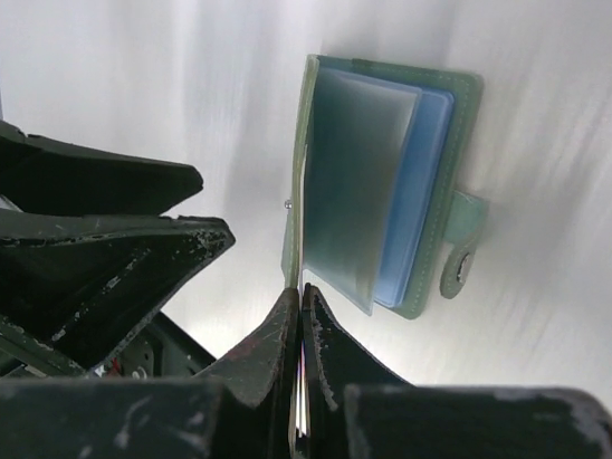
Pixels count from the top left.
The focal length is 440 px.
Query: Checking: how far is the surface at (194, 308) from the surface at (13, 120)? Roughly is fine.
Result: 14 inches.
Query: please estimate depth for the surface at (191, 61)
Roughly is fine.
Result: 11 inches.
Query: What's the front-to-back distance from the surface at (184, 2) to the surface at (194, 308), relative to the camera? Roughly is fine.
Result: 2 inches.
Query: Distance from camera to the surface at (610, 180): does it exceed 3 inches? Write 1 for yes and 0 for no.
Result: 1
Query: Give the 3D distance separating the surface at (191, 61) and the surface at (235, 206). Roughly is fine.
Result: 4 inches.
Query: Quick one: the surface at (235, 206) or the surface at (13, 120), which is farther out from the camera?
Result: The surface at (13, 120).
Query: Is the surface at (407, 315) out past 19 inches from the camera? Write 1 for yes and 0 for no.
Result: 0
